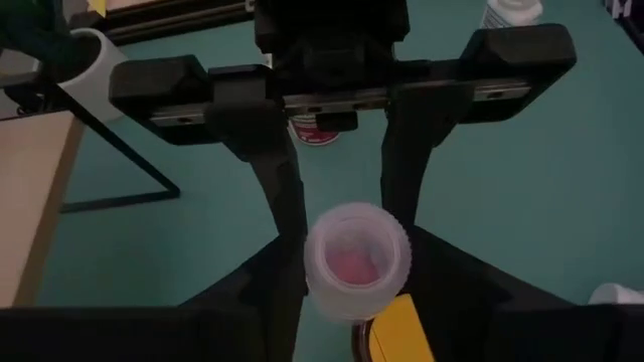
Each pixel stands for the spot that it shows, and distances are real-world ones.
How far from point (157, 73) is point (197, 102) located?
1.9 cm

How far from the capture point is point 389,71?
13.1 centimetres

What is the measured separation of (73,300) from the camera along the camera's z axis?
1.127ft

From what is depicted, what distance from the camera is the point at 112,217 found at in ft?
1.237

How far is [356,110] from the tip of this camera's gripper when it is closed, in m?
0.061

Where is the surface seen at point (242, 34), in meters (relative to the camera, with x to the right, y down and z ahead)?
(-0.118, -0.214, 0.464)

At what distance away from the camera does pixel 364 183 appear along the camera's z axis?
1.120 ft

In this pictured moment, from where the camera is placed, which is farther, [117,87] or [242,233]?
[242,233]

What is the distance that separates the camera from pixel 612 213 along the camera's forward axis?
0.289 metres

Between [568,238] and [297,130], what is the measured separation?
0.275 m

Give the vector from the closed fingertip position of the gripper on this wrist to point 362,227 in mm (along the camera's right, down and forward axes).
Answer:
(1, -7, -18)

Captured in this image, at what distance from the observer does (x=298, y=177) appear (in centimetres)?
13.0

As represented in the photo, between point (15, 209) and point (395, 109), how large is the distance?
256 mm

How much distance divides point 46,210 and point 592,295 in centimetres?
41.4

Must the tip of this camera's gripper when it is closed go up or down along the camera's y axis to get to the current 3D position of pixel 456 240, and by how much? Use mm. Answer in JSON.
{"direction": "down", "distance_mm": 34}

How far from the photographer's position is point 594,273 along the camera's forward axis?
27.3 centimetres

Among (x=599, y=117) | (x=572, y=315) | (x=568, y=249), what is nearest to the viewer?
(x=572, y=315)

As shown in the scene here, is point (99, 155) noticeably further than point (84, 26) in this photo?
No

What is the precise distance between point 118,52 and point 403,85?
43.1 cm

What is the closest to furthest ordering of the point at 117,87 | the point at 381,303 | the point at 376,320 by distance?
the point at 381,303 → the point at 117,87 → the point at 376,320

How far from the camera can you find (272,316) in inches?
2.56

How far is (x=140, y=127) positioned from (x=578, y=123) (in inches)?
20.09

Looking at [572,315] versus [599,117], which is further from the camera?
[599,117]

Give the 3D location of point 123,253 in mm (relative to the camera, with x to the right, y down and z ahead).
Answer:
(-222, 77, 356)

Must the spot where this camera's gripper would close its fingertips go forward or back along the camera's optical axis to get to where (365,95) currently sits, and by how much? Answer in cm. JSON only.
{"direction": "forward", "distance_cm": 2.5}

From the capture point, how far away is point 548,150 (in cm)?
32.3

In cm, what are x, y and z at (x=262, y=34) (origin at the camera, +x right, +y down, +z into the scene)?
(-2.3, -5.5, 12.0)
